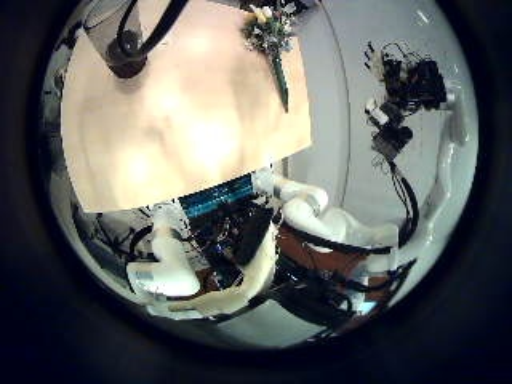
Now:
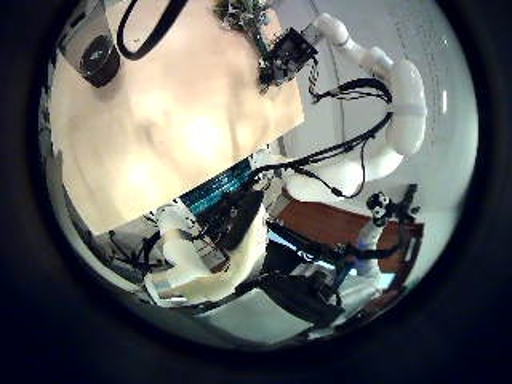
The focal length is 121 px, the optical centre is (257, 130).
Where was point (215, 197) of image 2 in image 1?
[211, 205]
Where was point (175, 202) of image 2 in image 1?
[173, 202]
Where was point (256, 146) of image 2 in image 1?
[260, 163]
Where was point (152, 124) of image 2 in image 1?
[165, 123]
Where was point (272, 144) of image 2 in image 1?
[276, 164]
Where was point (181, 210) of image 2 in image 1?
[177, 211]
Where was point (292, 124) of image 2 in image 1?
[298, 146]
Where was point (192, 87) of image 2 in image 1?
[210, 98]
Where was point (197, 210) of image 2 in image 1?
[192, 214]
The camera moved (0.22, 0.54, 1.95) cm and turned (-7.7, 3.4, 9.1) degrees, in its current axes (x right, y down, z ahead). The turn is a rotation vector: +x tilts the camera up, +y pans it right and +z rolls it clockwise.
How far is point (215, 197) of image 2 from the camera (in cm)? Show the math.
Same point in image 1: (211, 205)
Lens distortion: too large to triangulate
Estimated depth: about 44.5 cm
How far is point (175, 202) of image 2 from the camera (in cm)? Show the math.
Same point in image 1: (173, 202)
Lens distortion: too large to triangulate
Estimated depth: about 32.6 cm
